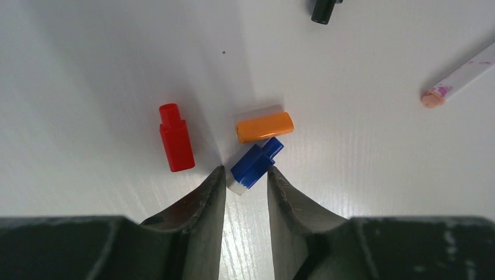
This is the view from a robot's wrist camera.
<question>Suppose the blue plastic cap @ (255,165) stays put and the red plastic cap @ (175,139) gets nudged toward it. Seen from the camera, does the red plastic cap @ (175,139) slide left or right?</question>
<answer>right</answer>
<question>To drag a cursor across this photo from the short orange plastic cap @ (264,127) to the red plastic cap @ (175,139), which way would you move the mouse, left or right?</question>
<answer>left</answer>
